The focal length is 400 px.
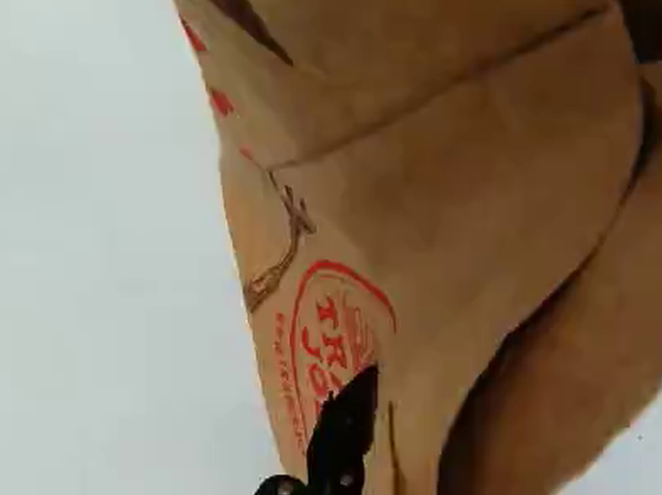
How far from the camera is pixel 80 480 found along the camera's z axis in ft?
2.68

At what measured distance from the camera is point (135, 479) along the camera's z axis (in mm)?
814

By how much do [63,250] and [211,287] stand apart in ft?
1.16

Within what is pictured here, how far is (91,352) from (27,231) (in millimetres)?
337

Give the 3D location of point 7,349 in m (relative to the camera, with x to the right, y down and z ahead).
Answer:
(-0.709, 0.228, 0.926)

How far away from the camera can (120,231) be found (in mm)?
1027

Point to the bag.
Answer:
(477, 157)

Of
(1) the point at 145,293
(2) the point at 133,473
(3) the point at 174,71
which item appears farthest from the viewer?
(3) the point at 174,71

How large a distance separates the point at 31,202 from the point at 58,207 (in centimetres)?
6.5

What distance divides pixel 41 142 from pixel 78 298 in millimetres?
422

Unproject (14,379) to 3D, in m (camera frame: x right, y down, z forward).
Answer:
(-0.686, 0.289, 0.900)

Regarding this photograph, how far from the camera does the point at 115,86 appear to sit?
3.861 feet

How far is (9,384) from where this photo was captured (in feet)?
2.94

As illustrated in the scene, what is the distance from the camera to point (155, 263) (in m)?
0.99

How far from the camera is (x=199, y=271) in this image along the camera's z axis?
98.4 cm

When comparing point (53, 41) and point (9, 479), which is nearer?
point (9, 479)

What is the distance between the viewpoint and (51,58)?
121.3 centimetres

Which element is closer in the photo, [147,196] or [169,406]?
[169,406]
